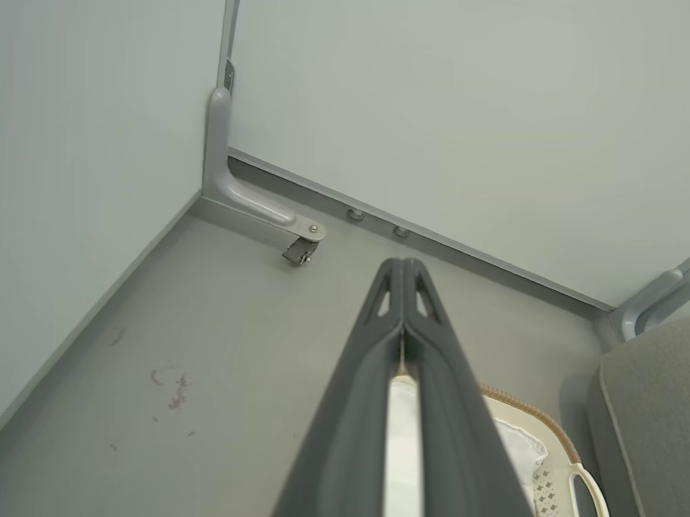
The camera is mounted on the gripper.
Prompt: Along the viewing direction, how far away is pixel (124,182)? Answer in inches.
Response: I'd say 15.6 in.

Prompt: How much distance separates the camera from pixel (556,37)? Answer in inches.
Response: 18.4 in from the camera.

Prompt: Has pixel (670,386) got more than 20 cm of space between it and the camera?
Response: yes

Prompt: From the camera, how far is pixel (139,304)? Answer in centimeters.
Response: Its depth is about 55.3 cm.

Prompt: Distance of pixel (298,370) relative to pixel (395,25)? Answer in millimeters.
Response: I get 526 mm.

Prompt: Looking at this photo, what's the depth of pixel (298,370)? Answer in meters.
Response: 0.557 m.

